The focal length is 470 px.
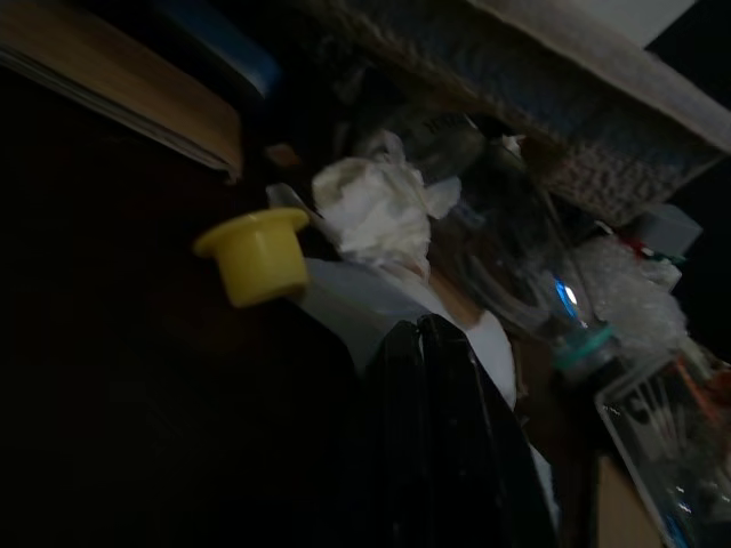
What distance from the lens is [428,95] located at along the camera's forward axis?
0.589 ft

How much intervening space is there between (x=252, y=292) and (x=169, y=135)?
71 millimetres

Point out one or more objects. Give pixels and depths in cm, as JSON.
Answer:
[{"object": "crumpled tissue", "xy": [371, 210], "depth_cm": 17.0}, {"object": "yellow cap", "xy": [257, 255], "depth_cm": 12.2}]

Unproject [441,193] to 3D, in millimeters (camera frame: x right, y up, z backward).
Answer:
(29, 33, -199)

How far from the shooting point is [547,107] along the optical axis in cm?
16.5

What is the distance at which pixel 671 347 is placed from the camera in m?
0.319

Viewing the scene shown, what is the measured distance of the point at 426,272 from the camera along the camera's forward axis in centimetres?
19.1

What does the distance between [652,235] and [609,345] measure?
0.205 m

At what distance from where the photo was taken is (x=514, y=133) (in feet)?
0.587

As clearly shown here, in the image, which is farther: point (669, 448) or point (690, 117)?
point (669, 448)

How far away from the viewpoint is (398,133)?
20.4 cm

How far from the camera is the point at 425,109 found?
0.188m

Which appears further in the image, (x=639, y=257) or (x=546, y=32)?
(x=639, y=257)

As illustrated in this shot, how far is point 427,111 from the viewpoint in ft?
0.658

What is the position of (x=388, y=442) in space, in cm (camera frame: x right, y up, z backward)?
(0.2, -2.4, -6.6)

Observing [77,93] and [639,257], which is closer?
[77,93]

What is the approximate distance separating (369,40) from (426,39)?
0.063ft

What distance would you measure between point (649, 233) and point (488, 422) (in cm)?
37.3
